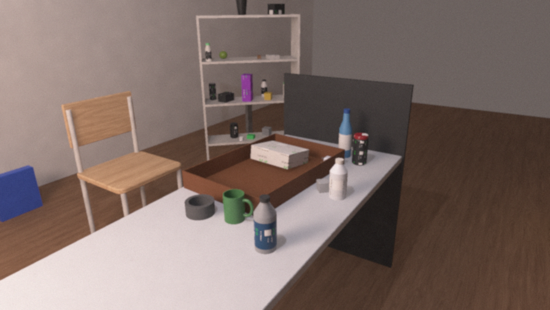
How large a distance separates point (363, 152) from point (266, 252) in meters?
0.79

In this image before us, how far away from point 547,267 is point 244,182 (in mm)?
1738

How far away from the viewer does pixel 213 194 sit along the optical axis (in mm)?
1435

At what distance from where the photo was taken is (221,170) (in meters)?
1.69

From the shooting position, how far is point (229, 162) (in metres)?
1.72

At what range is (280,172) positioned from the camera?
1.67 meters

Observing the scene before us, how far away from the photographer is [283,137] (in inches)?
75.91

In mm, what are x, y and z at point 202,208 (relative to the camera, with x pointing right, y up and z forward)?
(-246, -181, 1295)

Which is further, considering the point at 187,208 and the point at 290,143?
the point at 290,143

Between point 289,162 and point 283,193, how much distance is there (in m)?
0.27

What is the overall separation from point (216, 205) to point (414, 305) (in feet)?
3.59

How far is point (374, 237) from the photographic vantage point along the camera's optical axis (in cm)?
207.1

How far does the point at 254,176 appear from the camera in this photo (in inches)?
64.54

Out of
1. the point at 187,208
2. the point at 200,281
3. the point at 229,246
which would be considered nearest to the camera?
the point at 200,281

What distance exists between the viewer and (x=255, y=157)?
5.753ft

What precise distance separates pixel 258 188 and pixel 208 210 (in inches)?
10.91

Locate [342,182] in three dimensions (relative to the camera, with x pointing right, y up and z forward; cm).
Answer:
(24.9, -10.3, 140.8)

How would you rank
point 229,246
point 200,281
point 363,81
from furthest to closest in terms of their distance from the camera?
point 363,81, point 229,246, point 200,281

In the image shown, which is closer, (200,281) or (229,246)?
(200,281)

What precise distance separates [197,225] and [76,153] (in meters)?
1.22

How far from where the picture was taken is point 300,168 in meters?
1.71

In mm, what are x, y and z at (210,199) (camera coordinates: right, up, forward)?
(-228, -157, 1353)

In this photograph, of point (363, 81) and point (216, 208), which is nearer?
point (216, 208)
